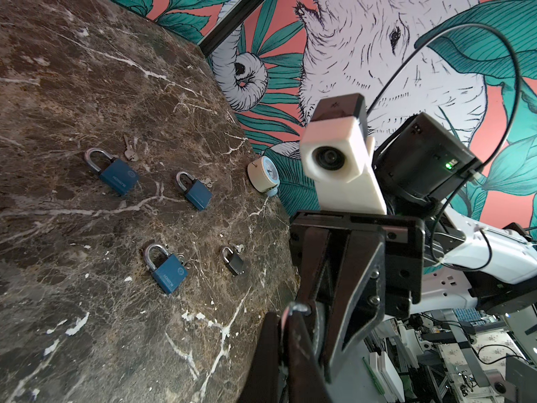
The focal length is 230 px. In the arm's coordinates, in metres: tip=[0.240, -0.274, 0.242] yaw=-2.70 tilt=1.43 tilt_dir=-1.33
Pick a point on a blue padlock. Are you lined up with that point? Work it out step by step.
Blue padlock: pixel (198, 193)
Going straight down, the gripper lands at: (46, 402)
Error right in the picture ≈ 0.045 m
Error up in the picture ≈ 0.272 m
Picture right, in the arm's axes = (cos(yaw), sin(yaw)) = (cos(-2.70), sin(-2.70)) = (-0.904, -0.427)
Picture up, in the arm's axes = (-sin(yaw), cos(yaw)) = (0.427, -0.904)
Move = error right × picture right + error up × picture up = 0.045 × (-0.904, -0.427) + 0.272 × (0.427, -0.904) = (0.075, -0.265) m
Target = tip + move = (0.240, -0.274) + (0.075, -0.265) = (0.315, -0.539) m
Distance to move = √(0.075² + (-0.265)²) = 0.275 m
Lined up (within 0.02 m)? 0.275 ≥ 0.02, so no
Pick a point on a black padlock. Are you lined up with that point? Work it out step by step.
Black padlock: pixel (233, 262)
Going straight down, the gripper lands at: (46, 402)
Error right in the picture ≈ 0.158 m
Error up in the picture ≈ 0.202 m
Picture right, in the arm's axes = (cos(yaw), sin(yaw)) = (cos(-2.70), sin(-2.70)) = (-0.904, -0.427)
Picture up, in the arm's axes = (-sin(yaw), cos(yaw)) = (0.427, -0.904)
Move = error right × picture right + error up × picture up = 0.158 × (-0.904, -0.427) + 0.202 × (0.427, -0.904) = (-0.057, -0.250) m
Target = tip + move = (0.240, -0.274) + (-0.057, -0.250) = (0.183, -0.524) m
Distance to move = √((-0.057)² + (-0.250)²) = 0.256 m
Lined up (within 0.02 m)? 0.256 ≥ 0.02, so no
